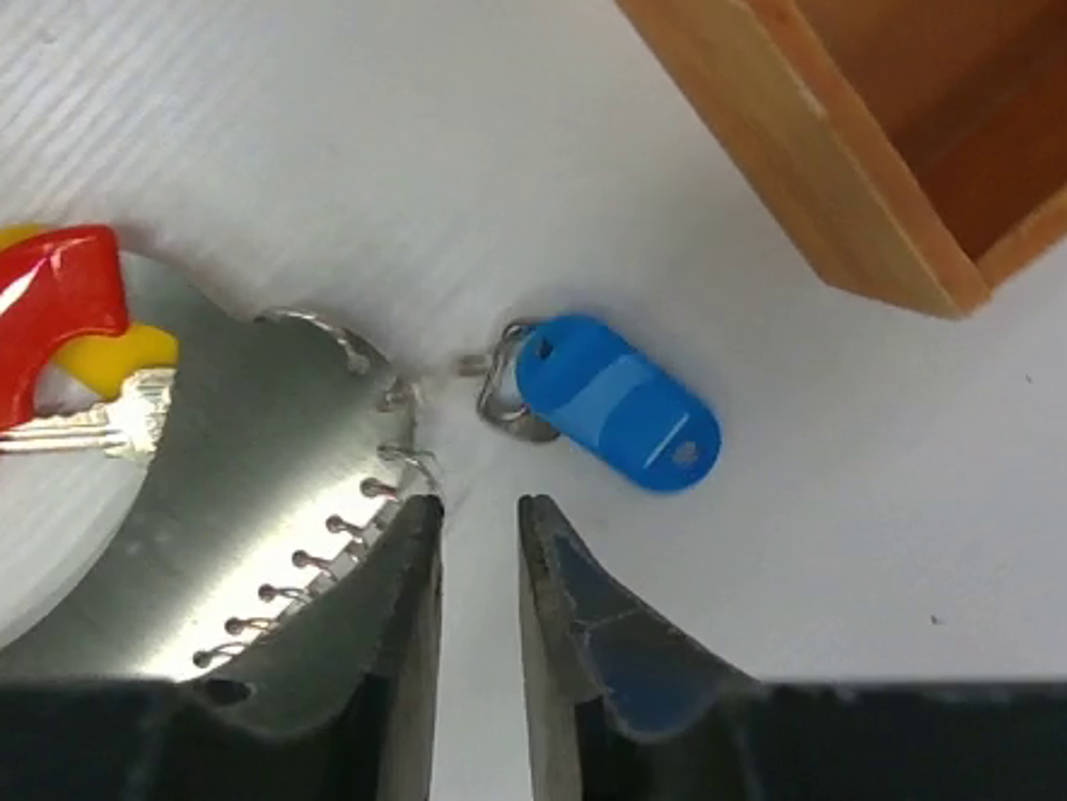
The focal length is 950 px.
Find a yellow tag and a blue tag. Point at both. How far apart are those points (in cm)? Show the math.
Yellow tag: at (97, 360), depth ≈ 17.5 cm
Blue tag: at (580, 377), depth ≈ 18.3 cm
Gap across the image ≈ 9.1 cm
Depth gap = 18.3 - 17.5 = 0.8 cm
Distance = sqrt(gap across the image^2 + depth gap^2) = sqrt(9.1^2 + 0.8^2) = 9.1 cm
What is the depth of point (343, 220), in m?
0.179
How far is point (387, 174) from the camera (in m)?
0.178
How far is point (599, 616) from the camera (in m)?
0.093
